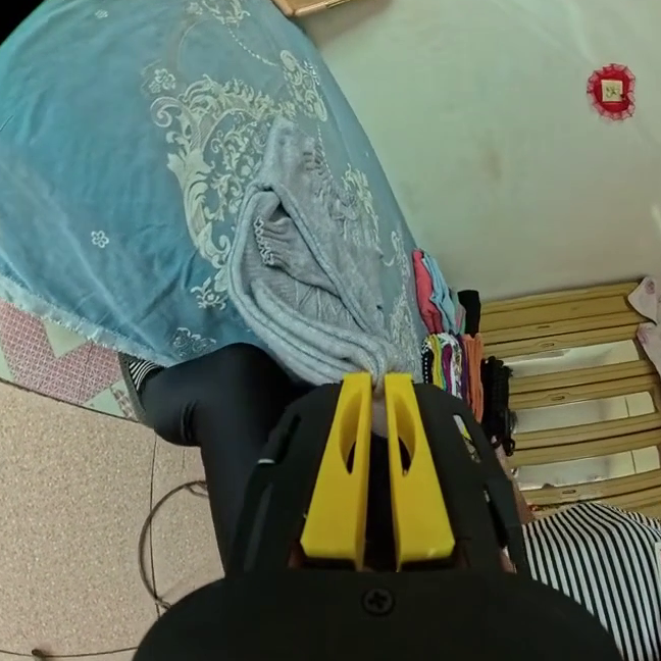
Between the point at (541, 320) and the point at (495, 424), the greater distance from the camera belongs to the point at (541, 320).
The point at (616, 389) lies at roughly 1.24 meters from the camera.
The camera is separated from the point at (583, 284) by 1.65 meters.
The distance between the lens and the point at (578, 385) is 1.42 meters.
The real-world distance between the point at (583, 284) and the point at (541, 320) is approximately 0.52 meters.
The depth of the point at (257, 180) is 0.41 meters.
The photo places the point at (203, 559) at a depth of 0.67 meters.
